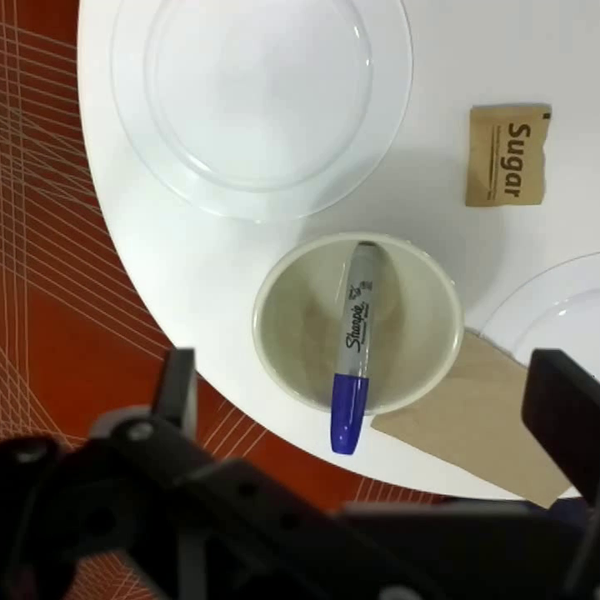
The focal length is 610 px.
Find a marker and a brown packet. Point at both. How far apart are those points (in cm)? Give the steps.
Marker: at (356, 327), depth: about 40.6 cm
Brown packet: at (507, 127), depth: about 37.5 cm
Offset across the image: about 15.2 cm
Depth offset = 40.6 - 37.5 = 3.1 cm
Distance = sqrt(offset across the image^2 + depth offset^2) = sqrt(15.2^2 + 3.1^2) = 15.5 cm
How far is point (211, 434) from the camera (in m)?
0.816
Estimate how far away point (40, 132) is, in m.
0.670
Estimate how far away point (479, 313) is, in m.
0.432
